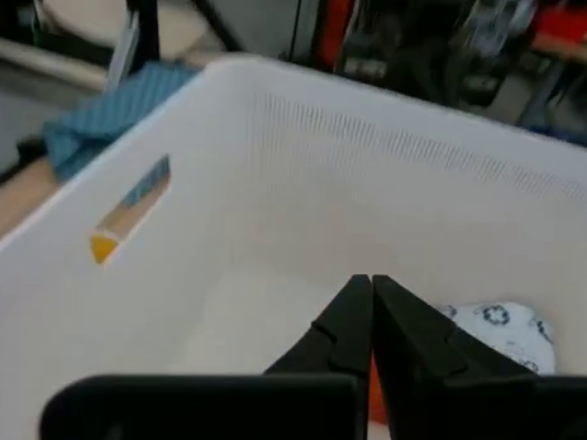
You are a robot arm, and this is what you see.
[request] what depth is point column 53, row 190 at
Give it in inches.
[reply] 19.0 inches
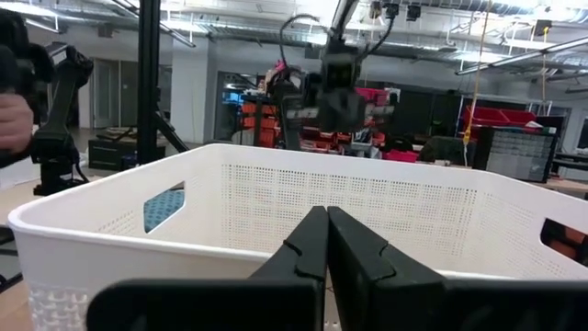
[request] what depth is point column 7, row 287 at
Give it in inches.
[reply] 15.6 inches
